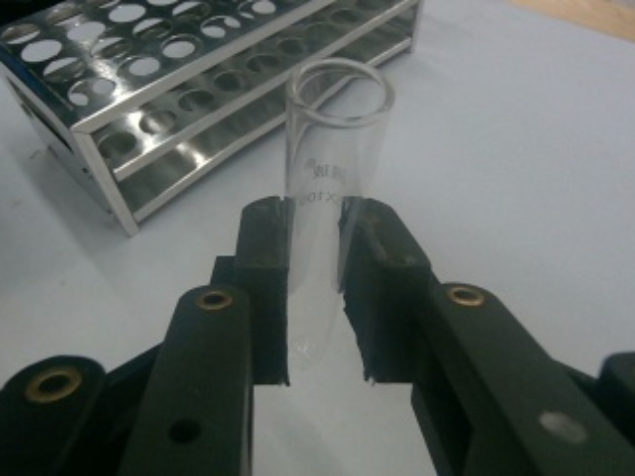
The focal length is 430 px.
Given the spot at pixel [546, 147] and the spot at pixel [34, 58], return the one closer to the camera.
The spot at pixel [34, 58].

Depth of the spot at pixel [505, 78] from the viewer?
~30.4 centimeters.

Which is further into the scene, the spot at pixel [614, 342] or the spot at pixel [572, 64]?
The spot at pixel [572, 64].

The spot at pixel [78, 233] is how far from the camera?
~21.8 centimeters.

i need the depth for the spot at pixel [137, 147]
~19.5 centimeters.

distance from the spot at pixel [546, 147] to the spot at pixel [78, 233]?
~26.8 centimeters.

